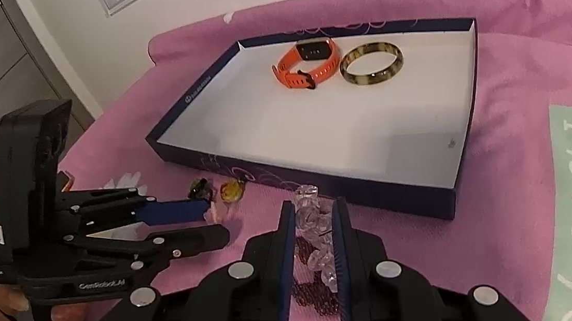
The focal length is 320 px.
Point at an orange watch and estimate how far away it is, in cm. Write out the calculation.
Location: (314, 50)
Endpoints: (282, 83), (334, 43)
Size in the image = √((334 - 282)² + (83 - 43)²) = 66 px
True size ≈ 6.9 cm
Distance from the camera = focal length · true size / size in the image = 320 · 6.9 / 66 = 33.5 cm
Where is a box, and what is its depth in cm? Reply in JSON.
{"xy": [386, 144], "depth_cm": 22.6}
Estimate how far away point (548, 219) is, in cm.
13.9
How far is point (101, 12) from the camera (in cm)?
69.2
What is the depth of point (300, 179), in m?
0.206
